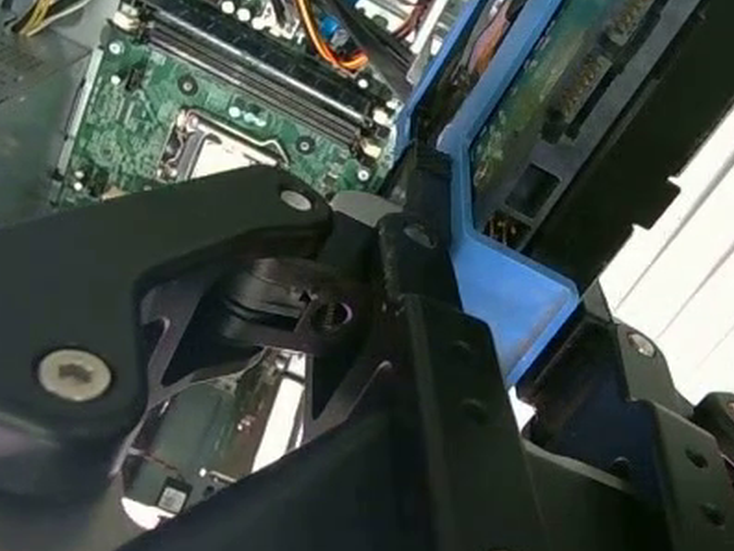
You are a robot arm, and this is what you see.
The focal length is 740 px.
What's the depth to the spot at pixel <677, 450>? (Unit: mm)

93 millimetres.

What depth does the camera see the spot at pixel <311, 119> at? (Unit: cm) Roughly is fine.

43 centimetres.

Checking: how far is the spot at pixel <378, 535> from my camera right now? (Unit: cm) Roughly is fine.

7 centimetres.

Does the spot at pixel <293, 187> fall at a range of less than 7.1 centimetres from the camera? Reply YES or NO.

NO.

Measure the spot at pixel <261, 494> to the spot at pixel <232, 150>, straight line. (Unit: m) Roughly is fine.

0.39 metres.

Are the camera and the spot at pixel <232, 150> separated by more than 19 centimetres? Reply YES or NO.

YES.

